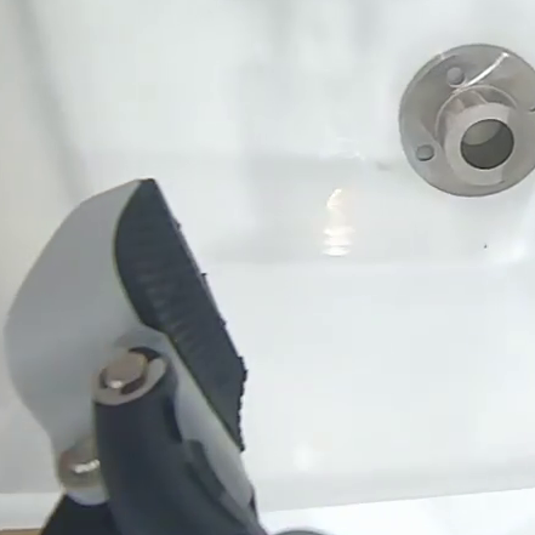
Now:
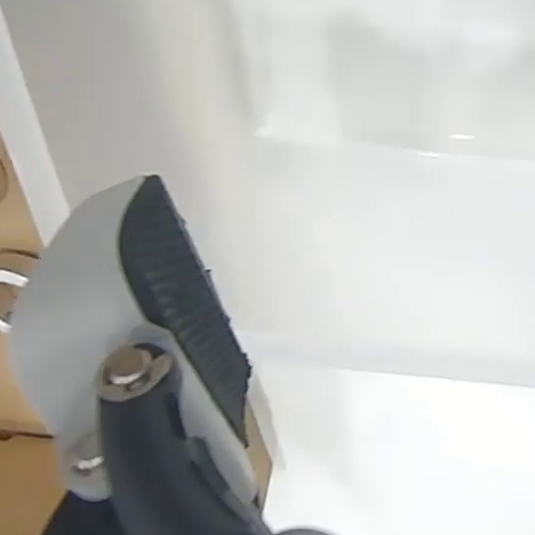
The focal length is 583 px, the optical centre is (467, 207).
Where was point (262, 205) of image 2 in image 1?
hidden
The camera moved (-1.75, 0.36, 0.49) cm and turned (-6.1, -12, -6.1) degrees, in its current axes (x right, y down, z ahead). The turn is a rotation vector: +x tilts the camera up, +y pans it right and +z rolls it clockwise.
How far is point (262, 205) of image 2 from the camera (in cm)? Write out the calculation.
In image 1: hidden, so can't triangulate
Estimated depth: about 24.7 cm
